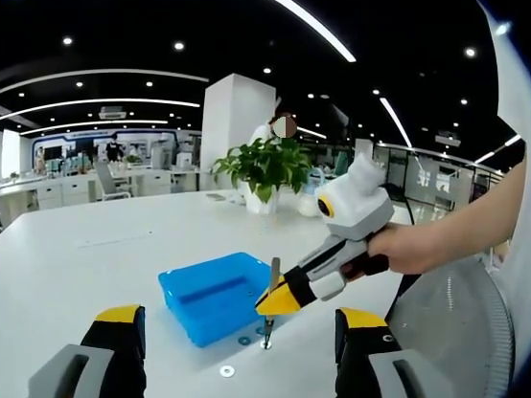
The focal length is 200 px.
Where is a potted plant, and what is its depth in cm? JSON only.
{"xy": [272, 164], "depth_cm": 71.1}
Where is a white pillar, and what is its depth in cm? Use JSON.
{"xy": [241, 103], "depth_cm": 286.9}
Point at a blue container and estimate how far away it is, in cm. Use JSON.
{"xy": [213, 295], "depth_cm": 31.7}
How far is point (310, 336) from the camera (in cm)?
23.5
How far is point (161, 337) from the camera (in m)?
0.219
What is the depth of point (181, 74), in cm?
289.4
